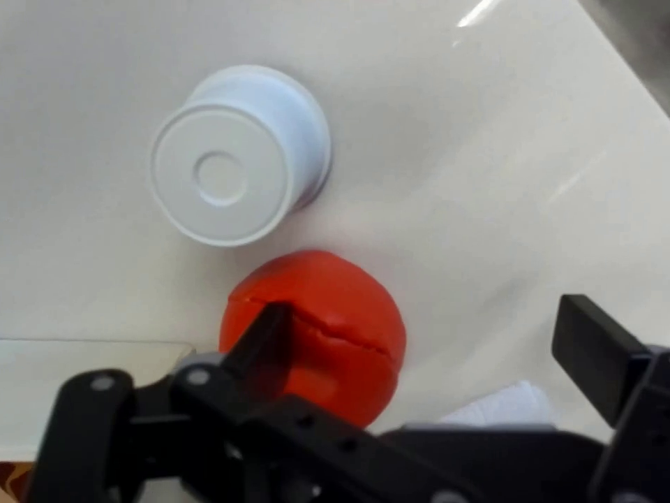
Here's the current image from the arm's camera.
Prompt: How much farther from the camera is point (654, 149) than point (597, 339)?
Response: 36 millimetres

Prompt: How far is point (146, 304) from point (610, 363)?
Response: 152 millimetres

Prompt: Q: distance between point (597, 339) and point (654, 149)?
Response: 77 millimetres

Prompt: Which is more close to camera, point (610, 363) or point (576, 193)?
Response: point (610, 363)

